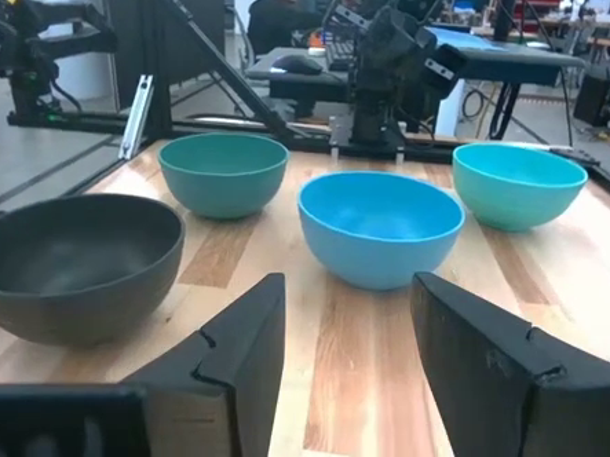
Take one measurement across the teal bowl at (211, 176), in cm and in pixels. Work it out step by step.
Real size: about 12.6 cm
Opposite edges: (164, 176), (282, 176)
Size in the image = 282 - 164 = 118 px
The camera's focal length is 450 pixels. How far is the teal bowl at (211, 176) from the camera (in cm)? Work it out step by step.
Depth = focal length * real size / size in the image = 450 * 12.6 / 118 = 48.1 cm
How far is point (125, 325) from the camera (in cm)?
30.2
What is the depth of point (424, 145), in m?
0.785
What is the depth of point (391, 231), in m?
0.473
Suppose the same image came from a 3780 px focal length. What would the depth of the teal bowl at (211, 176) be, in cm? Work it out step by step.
Depth = focal length * real size / size in the image = 3780 * 12.6 / 118 = 403.6 cm
